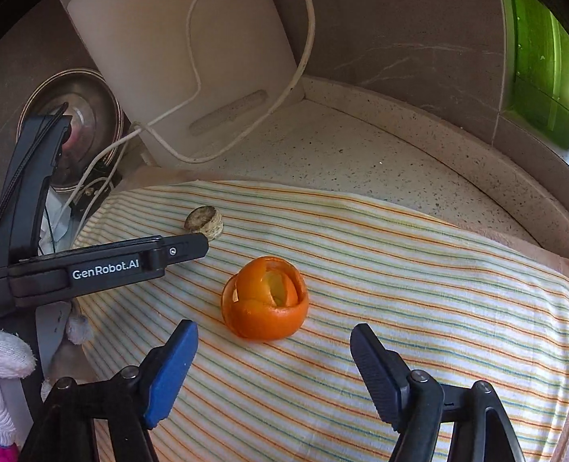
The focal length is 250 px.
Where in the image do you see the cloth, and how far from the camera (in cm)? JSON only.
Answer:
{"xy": [430, 282], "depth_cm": 13.8}

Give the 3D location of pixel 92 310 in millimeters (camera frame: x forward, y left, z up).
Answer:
(200, 208, -81)

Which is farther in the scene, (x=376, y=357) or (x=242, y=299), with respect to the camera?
(x=242, y=299)

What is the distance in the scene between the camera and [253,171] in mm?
296

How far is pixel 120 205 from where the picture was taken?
0.296m

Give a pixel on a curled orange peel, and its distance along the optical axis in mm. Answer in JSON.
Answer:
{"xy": [264, 299], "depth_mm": 132}

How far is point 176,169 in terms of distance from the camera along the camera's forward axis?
30.2 centimetres

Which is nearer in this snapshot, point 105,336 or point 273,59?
point 105,336

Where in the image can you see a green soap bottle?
(543, 61)

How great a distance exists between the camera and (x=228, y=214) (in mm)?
231

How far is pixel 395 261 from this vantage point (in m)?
0.158

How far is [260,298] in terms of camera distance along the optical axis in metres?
0.132

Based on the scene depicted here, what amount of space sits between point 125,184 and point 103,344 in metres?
0.268

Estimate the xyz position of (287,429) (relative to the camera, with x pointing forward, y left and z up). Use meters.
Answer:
(0.104, -0.003, -0.108)

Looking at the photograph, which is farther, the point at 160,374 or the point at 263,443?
the point at 263,443

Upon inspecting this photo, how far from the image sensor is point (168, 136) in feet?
1.104

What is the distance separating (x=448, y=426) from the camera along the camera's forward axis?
0.077 metres

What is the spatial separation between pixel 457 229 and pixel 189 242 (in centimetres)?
19.8

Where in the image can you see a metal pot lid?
(75, 125)

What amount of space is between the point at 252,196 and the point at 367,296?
13.9 cm

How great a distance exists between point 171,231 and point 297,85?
0.327 metres
